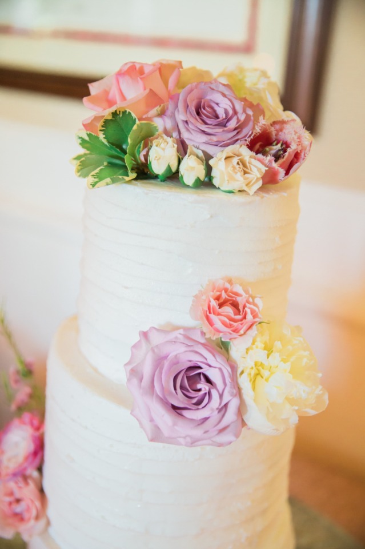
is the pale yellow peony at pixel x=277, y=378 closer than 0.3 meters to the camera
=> No
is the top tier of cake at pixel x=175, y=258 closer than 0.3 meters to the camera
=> No
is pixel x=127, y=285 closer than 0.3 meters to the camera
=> No
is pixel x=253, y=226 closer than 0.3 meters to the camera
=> No
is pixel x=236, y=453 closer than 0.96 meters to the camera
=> Yes
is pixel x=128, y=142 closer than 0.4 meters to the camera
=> No
